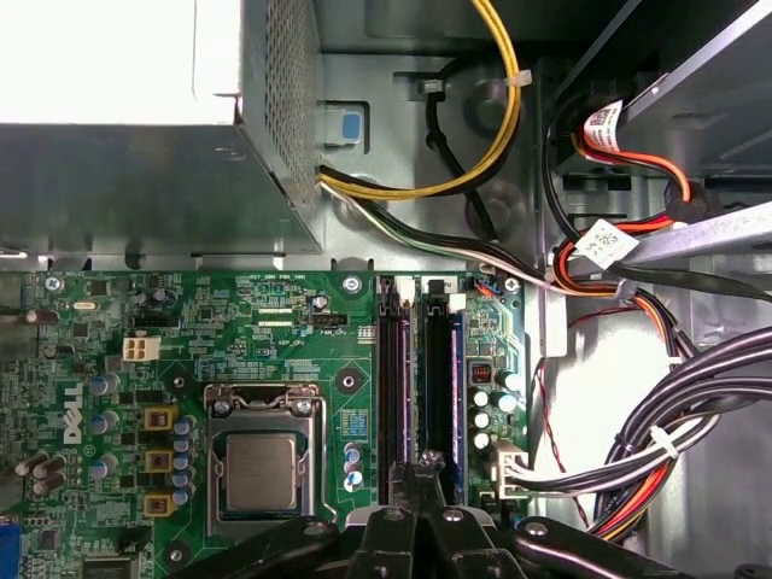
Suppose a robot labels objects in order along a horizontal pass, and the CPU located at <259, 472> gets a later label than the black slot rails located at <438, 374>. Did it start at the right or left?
right
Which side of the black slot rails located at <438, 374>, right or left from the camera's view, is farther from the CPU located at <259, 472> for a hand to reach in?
right
